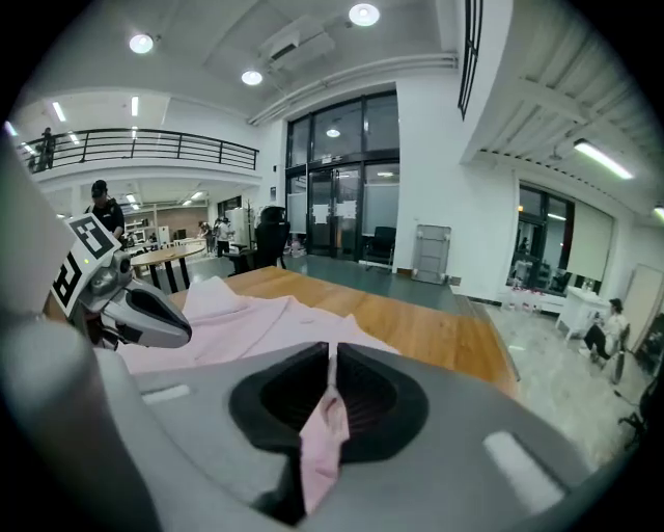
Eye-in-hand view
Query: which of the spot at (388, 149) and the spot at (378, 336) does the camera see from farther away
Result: The spot at (388, 149)
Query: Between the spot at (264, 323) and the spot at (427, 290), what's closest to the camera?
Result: The spot at (264, 323)
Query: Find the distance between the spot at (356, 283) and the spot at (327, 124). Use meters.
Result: Around 4.50 metres
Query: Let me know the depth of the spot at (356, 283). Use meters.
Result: Around 2.80 metres
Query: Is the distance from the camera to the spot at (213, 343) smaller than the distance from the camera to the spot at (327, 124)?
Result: Yes
